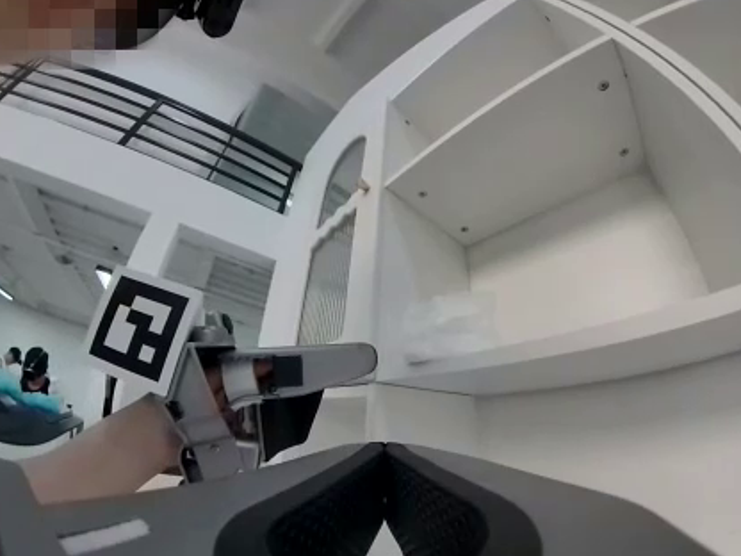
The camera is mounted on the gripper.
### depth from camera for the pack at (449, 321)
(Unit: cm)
25.3

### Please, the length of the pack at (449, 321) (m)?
0.086

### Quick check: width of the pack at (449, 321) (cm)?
6.0

